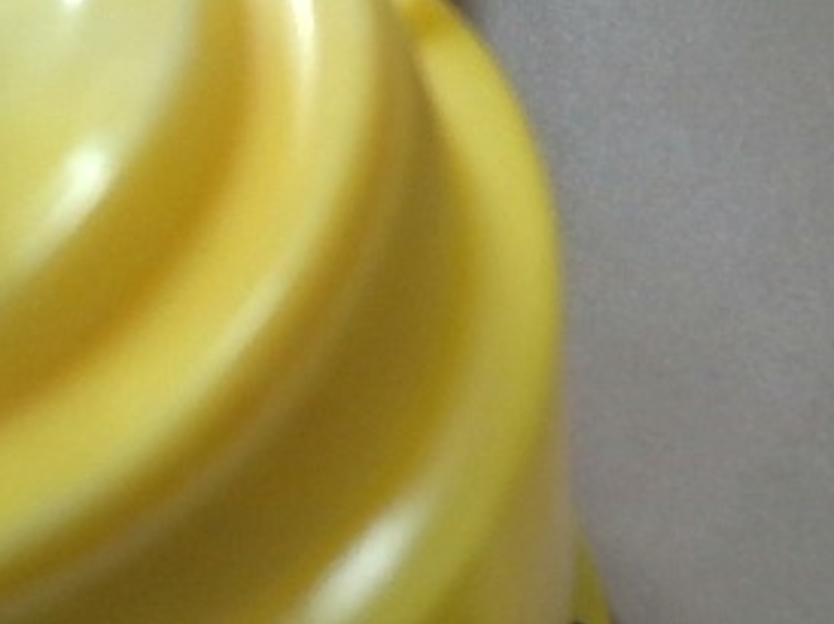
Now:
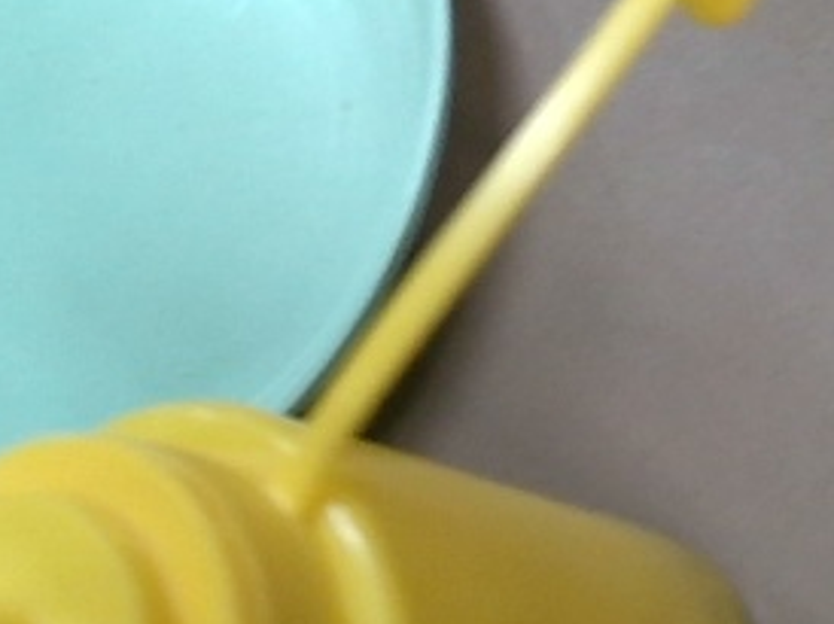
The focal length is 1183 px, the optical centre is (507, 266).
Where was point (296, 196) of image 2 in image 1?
hidden
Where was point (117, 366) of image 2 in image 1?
out of view
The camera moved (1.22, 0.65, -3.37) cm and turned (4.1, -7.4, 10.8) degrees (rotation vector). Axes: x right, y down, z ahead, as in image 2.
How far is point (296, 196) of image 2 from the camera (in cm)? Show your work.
In image 1: hidden, so can't triangulate
Depth by eye ~ 27.0 cm
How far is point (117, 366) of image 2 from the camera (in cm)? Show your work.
In image 1: out of view, so can't triangulate
Depth by eye ~ 27.4 cm
